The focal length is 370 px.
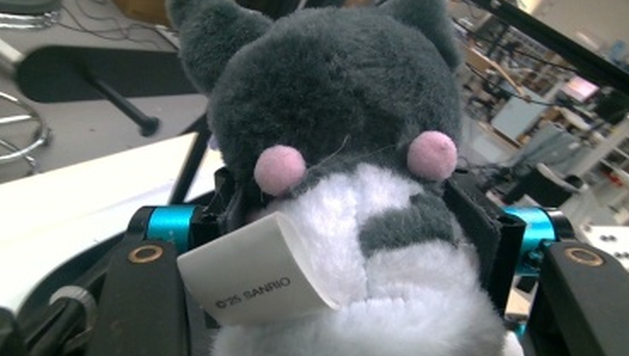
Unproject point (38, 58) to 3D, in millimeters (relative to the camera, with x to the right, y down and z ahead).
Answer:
(-100, -43, 132)

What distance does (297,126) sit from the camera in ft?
0.285

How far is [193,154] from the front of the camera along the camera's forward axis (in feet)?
0.876

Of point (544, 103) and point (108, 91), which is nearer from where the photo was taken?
point (108, 91)

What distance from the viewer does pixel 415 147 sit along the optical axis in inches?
3.37

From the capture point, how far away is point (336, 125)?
8.6 cm

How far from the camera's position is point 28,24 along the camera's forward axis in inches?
30.13

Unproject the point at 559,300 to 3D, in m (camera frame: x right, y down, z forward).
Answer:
(0.043, 0.022, 0.065)

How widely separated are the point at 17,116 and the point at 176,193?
1111 millimetres

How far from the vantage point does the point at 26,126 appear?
1111mm

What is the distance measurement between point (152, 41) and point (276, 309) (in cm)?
241.9

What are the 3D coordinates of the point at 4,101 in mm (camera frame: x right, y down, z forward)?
(-944, -233, 1103)

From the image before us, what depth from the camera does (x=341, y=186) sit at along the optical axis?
3.30 inches

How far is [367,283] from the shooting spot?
0.075m

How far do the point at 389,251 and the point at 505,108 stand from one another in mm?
4399

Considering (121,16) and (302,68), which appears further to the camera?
(121,16)

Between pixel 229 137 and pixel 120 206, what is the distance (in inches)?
12.18

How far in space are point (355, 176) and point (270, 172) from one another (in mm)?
19

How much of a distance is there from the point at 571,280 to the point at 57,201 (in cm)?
37.8

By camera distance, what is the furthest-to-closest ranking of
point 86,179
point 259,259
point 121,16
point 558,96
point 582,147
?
point 558,96
point 582,147
point 121,16
point 86,179
point 259,259

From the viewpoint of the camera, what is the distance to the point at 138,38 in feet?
6.856

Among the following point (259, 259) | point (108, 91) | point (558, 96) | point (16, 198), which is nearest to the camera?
point (259, 259)

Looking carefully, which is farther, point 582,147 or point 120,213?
point 582,147
